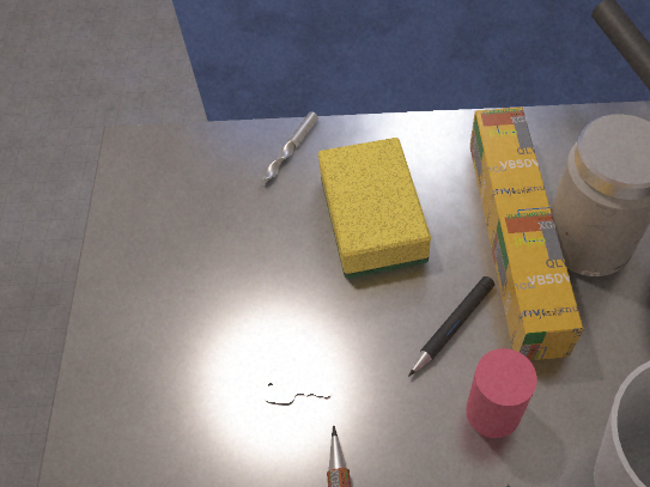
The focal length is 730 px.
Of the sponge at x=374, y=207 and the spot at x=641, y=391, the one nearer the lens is the spot at x=641, y=391.
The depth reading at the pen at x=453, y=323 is 49.3cm.
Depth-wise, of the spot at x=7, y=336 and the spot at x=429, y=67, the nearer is the spot at x=429, y=67.
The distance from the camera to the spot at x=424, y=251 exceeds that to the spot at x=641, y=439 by 7.3cm.
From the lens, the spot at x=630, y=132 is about 45.0cm away.
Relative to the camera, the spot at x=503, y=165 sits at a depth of 52.4cm.
